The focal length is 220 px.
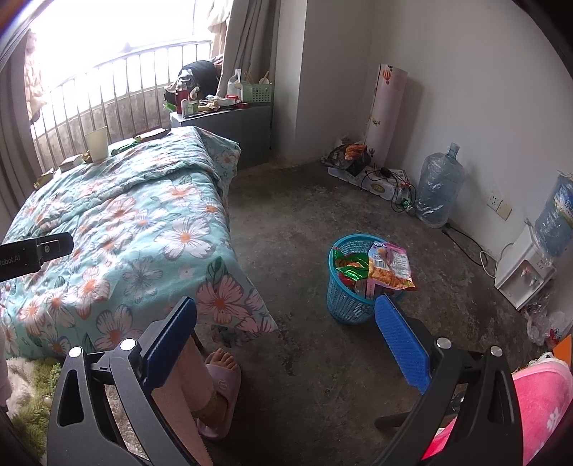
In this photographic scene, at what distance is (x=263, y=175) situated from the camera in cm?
135.2

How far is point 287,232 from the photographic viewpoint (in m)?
0.98

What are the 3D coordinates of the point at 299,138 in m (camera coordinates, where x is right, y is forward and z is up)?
(0.102, 1.355, 0.649)

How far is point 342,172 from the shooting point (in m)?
1.32

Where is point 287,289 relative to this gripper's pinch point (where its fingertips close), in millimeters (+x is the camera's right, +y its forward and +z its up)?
(8, 644, -153)

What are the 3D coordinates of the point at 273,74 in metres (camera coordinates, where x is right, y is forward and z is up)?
(-0.078, 1.212, 1.118)

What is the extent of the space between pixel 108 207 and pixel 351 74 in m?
1.62

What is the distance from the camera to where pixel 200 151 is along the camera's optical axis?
43.1cm

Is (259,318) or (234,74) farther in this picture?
(234,74)

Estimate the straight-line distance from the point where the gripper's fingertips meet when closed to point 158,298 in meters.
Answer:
0.14

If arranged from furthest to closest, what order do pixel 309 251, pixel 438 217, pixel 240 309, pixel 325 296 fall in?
pixel 438 217 → pixel 309 251 → pixel 325 296 → pixel 240 309

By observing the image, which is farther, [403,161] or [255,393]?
[403,161]

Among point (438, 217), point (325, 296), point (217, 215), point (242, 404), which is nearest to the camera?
point (217, 215)

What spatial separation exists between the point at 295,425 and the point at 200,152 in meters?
0.73

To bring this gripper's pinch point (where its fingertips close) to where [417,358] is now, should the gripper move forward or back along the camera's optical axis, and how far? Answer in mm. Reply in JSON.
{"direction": "back", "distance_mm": 66}

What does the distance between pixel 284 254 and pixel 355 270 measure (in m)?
0.40

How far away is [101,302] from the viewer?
166 mm

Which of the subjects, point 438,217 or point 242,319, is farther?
point 438,217

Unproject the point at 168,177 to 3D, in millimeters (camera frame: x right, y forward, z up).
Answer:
(-204, 341, 104)

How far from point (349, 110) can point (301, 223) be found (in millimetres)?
1041

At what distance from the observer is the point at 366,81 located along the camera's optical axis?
1276mm

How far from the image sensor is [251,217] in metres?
1.05

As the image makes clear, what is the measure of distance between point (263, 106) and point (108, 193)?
1.16 metres

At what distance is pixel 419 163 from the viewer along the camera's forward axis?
1224mm

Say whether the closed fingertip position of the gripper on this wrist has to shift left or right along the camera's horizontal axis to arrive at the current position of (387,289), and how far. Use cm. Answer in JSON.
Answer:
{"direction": "right", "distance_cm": 27.2}

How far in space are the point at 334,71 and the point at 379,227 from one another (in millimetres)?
1049

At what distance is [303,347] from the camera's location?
619 millimetres
